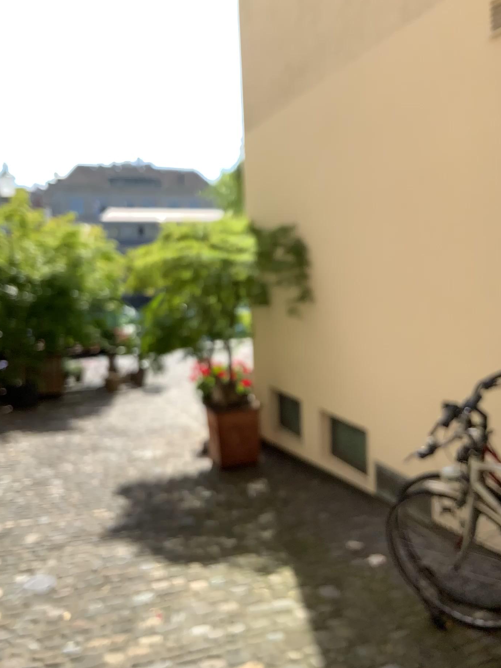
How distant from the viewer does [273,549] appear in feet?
11.8

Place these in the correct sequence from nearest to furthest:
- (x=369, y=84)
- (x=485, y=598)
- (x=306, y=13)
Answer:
(x=485, y=598) < (x=369, y=84) < (x=306, y=13)

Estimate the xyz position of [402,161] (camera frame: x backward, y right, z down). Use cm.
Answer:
(-361, 92, -104)

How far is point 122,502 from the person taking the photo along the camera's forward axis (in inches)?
184

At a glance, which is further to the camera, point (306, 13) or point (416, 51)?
point (306, 13)

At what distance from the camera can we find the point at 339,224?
440cm

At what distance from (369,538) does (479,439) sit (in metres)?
1.60

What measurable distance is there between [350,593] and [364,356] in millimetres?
1697

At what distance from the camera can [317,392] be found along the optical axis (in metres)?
4.99

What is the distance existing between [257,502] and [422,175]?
2.59 m

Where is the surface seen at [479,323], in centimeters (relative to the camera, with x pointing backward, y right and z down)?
(-309, 119, -5)

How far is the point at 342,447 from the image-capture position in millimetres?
4633

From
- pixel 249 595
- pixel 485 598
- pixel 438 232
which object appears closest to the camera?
pixel 485 598

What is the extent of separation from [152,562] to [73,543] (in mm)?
676

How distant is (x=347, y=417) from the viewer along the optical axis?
452 centimetres

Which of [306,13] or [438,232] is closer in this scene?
[438,232]

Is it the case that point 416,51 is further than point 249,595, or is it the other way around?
point 416,51

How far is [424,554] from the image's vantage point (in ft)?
10.6

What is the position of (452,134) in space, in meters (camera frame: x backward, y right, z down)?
(-3.19, 1.08, -1.07)

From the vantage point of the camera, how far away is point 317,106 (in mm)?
4582

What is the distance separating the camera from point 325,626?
2.71 m

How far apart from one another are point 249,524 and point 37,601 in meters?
1.44

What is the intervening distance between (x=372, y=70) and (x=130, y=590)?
11.2ft
